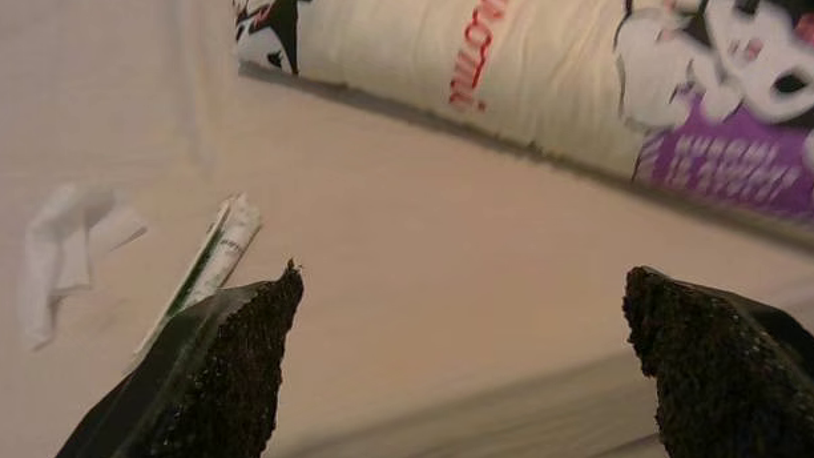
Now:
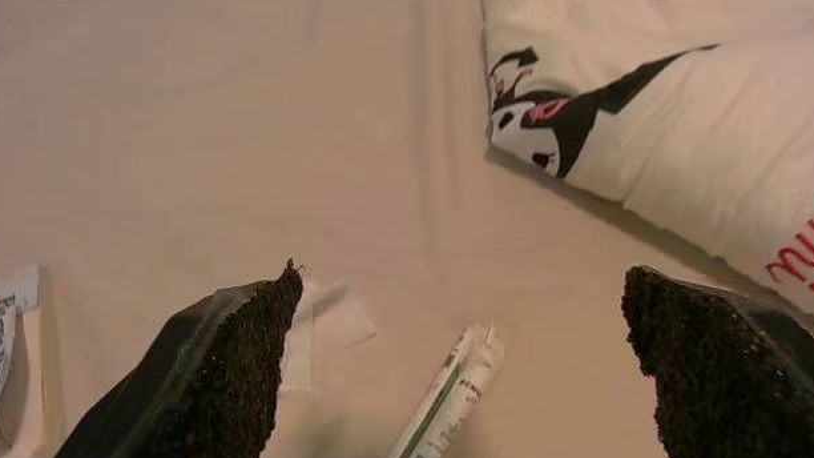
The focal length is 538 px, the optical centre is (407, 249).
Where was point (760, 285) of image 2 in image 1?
[458, 124]
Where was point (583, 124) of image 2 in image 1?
[290, 16]
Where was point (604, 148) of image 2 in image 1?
[311, 33]
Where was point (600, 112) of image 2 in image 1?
[299, 2]
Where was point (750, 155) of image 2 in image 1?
[410, 11]
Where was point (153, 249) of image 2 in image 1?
out of view
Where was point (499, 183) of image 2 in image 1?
[250, 91]
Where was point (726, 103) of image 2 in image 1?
out of view
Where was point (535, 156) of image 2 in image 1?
[269, 58]
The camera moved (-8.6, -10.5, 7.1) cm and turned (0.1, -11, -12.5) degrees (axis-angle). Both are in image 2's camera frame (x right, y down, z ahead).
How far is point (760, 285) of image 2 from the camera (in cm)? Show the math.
Same point in image 1: (458, 124)
Lens distortion: small
With the camera's turn undone = (458, 124) rotated by (-0.1, 11, 12.5) degrees = (592, 146)
Parallax in x = 592 - 760 = -168 px
Pixels from centre = 592 - 407 = 185 px
Depth = (focal length * move right - pixels from centre * move ahead) / parallax = (538 * (-8.6) - 185 * 7.1) / (-168) = (-4626.8 - 1313.5) / (-168) = -5940.3 / (-168) = 35.4 cm
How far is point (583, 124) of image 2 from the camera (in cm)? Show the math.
Same point in image 1: (290, 16)
Lens distortion: small
With the camera's turn undone = (290, 16) rotated by (-0.1, 11, 12.5) degrees = (446, 12)
Parallax in x = 446 - 583 = -137 px
Pixels from centre = 446 - 407 = 39 px
Depth = (focal length * move right - pixels from centre * move ahead) / parallax = (538 * (-8.6) - 39 * 7.1) / (-137) = (-4626.8 - 276.9) / (-137) = -4903.7 / (-137) = 35.8 cm
